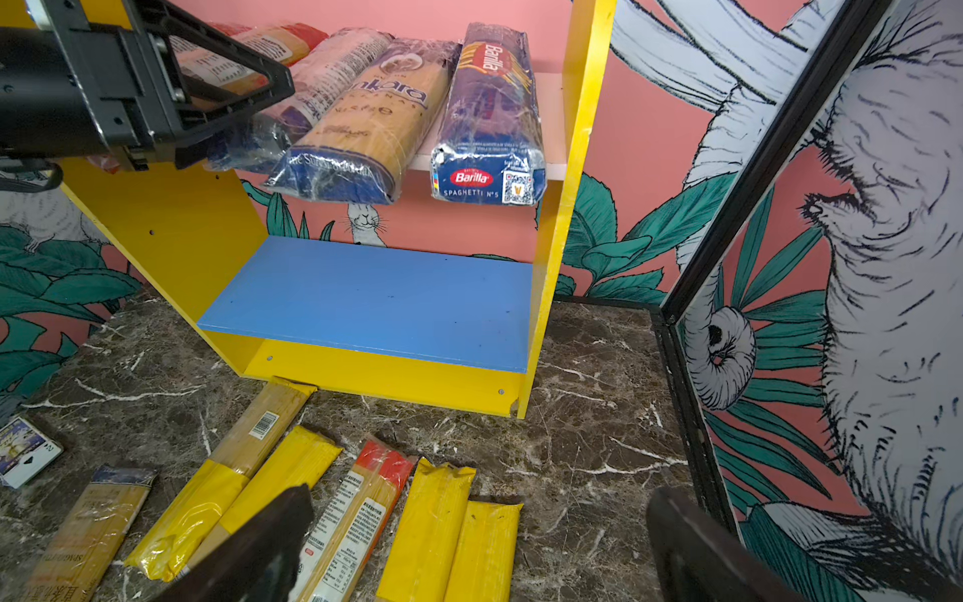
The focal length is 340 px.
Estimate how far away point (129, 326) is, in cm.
67.2
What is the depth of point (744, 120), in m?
0.49
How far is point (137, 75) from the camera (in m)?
0.17
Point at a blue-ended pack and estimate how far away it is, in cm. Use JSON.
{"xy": [489, 155], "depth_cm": 20.0}
